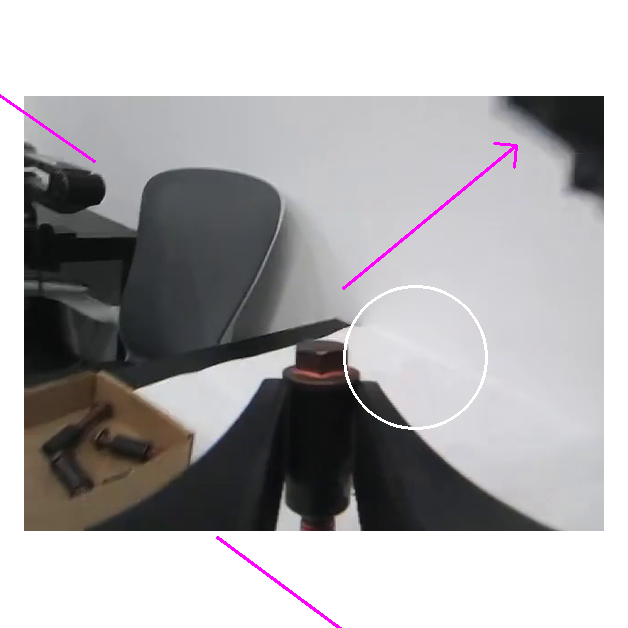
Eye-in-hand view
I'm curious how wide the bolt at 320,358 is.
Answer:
1.3 centimetres
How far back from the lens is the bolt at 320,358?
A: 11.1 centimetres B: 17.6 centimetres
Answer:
A
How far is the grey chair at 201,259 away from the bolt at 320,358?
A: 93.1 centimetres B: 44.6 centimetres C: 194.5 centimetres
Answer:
A
